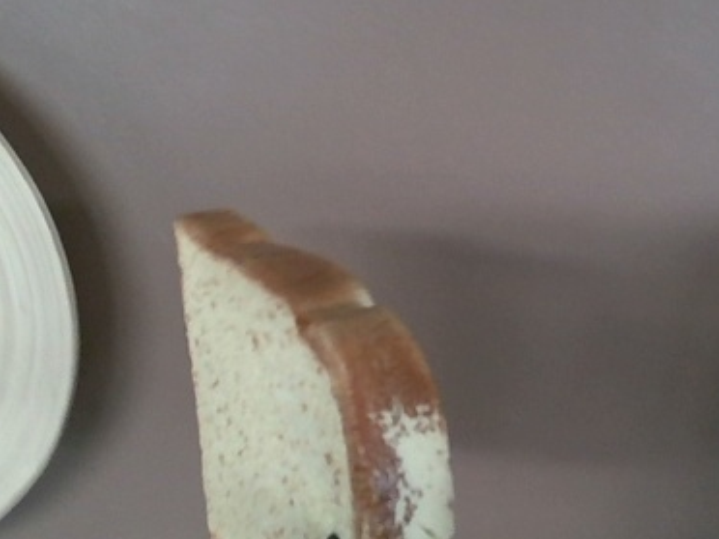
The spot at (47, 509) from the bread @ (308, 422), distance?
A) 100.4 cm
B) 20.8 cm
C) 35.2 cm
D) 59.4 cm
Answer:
C
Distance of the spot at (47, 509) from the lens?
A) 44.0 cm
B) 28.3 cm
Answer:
A
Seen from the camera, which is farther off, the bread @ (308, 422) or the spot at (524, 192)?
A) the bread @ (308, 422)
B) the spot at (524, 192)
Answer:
B
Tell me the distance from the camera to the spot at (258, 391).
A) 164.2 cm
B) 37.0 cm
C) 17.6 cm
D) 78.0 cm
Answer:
C
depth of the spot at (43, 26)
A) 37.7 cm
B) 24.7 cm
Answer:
A
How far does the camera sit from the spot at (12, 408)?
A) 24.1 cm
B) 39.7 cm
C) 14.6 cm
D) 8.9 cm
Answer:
B
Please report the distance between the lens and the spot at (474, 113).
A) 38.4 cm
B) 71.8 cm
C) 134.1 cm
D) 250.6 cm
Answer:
A
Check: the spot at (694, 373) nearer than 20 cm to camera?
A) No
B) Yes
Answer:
A
